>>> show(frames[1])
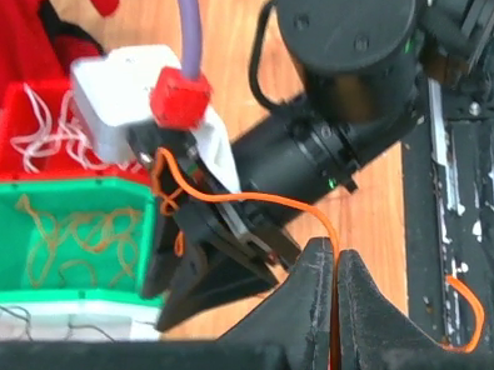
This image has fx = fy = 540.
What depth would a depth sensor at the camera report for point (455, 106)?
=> ~58.6 centimeters.
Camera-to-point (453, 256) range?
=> ~53.2 centimeters.
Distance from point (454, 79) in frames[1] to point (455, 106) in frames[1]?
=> ~31.4 centimeters.
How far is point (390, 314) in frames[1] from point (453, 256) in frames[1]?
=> ~48.2 centimeters.
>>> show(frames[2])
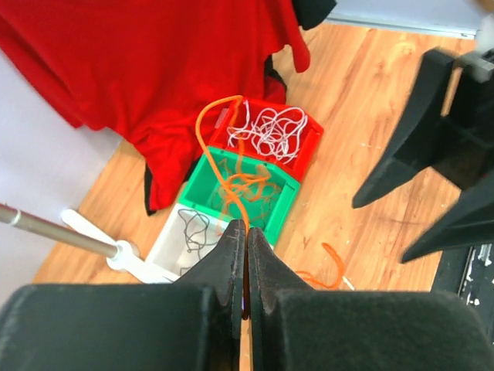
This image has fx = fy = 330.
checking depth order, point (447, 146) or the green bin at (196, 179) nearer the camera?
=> Point (447, 146).
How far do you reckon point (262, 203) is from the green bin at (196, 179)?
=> ~12.9 centimeters.
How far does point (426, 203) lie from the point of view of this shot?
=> ~55.2 centimeters.
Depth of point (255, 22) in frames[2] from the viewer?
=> ~52.7 centimeters.
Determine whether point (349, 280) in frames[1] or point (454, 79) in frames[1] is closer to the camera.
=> Point (349, 280) in frames[1].
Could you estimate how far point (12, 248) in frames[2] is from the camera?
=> ~64.6 centimeters.
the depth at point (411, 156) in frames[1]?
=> ~58.7 centimeters.
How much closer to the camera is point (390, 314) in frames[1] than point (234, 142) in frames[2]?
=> 58.3 centimeters.
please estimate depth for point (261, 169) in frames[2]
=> ~59.0 centimeters.
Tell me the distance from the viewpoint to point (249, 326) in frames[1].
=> ~8.8 centimeters.
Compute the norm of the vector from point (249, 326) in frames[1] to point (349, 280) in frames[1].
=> ~3.1 centimeters.
